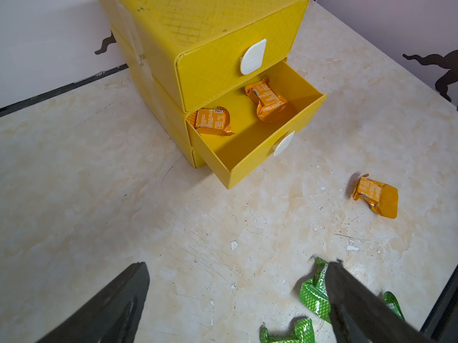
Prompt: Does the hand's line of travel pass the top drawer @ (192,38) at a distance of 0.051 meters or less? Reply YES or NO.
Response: NO

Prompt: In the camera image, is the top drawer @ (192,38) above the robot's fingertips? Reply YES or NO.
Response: YES

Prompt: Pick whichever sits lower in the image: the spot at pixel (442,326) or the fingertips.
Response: the spot at pixel (442,326)

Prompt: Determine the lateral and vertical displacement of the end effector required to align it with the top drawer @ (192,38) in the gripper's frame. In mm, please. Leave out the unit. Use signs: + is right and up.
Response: (-36, 105)

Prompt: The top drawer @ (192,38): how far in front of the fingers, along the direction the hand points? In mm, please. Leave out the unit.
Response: 146

